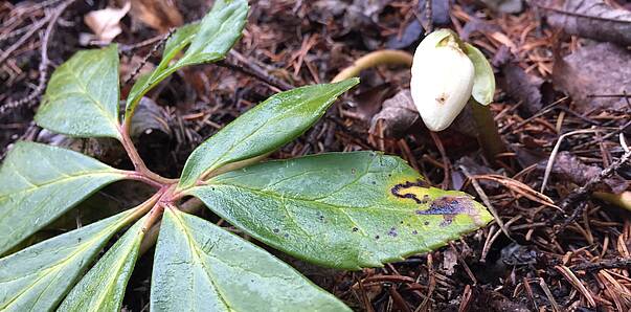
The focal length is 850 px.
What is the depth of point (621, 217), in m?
0.252
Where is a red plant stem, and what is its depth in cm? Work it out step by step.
Pixel: (139, 160)
Edge pixels: (119, 127), (163, 185)
Apparent size = √((163 - 119)² + (185 - 127)²) = 73 px
True size ≈ 2.2 cm
Distance = focal length × true size / apparent size = 850 × 2.2 / 73 = 25.6 cm
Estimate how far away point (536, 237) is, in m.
0.250
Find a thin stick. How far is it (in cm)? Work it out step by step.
Pixel: (486, 201)
Edge pixels: (462, 165), (512, 240)
Apparent size = √((512 - 462)² + (240 - 165)²) = 90 px
True size ≈ 2.7 cm
Distance = focal length × true size / apparent size = 850 × 2.7 / 90 = 25.5 cm
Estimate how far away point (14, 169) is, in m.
0.258
